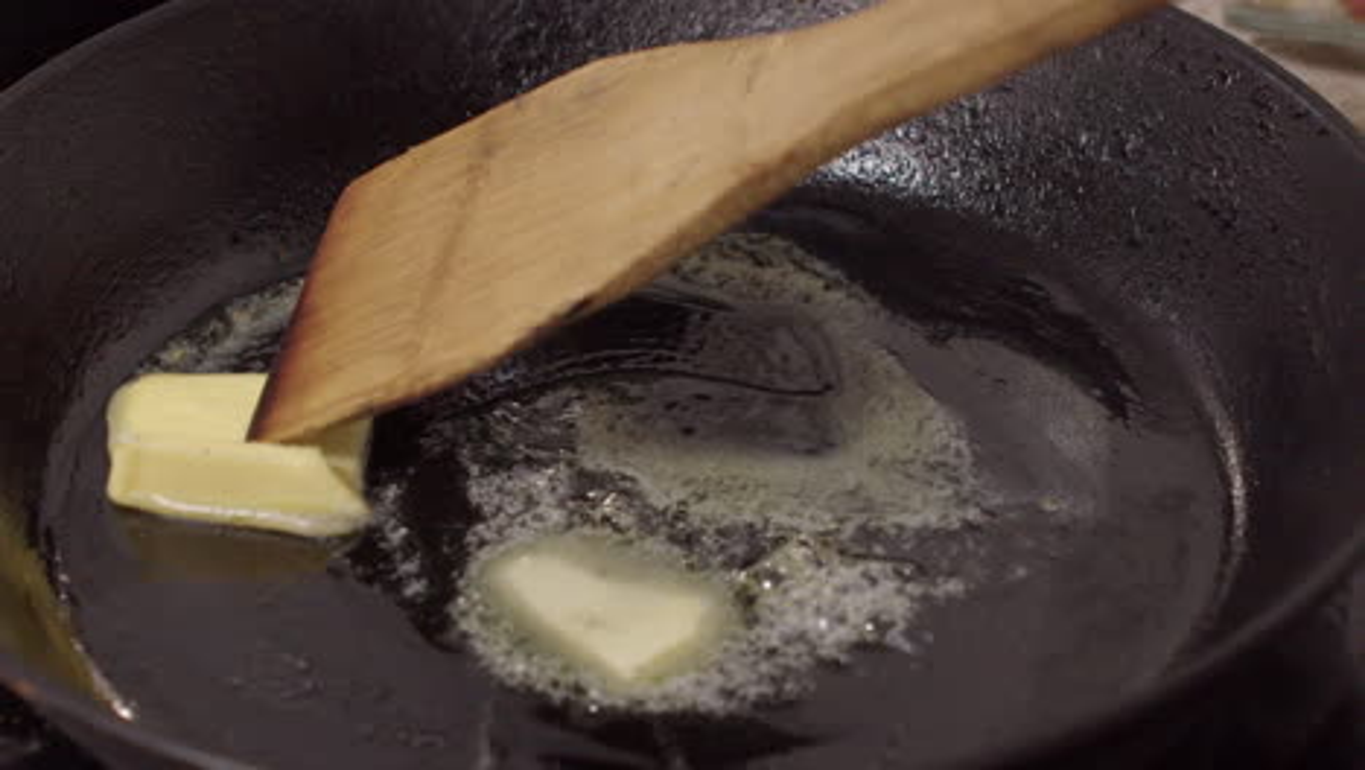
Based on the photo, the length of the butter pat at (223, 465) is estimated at 0.04m.
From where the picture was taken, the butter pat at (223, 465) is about 0.36m away.
